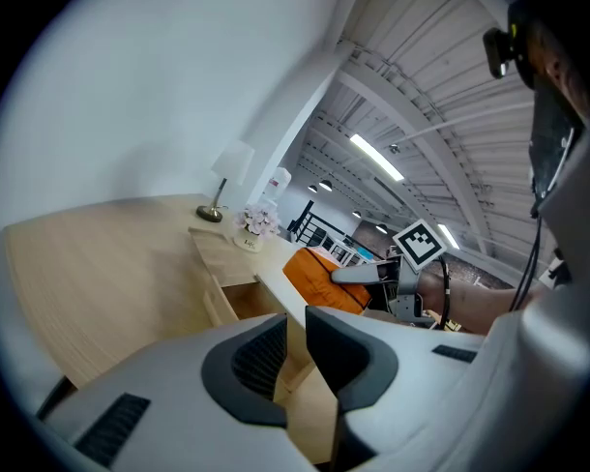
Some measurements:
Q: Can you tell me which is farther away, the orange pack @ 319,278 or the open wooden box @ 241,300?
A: the open wooden box
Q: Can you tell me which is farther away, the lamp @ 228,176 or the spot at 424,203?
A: the spot at 424,203
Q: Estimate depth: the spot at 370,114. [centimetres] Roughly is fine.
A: roughly 184 cm
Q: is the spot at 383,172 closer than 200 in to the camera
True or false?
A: true
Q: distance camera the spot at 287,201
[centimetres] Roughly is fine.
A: roughly 490 cm
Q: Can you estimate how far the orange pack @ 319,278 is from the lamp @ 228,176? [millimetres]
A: roughly 573 mm
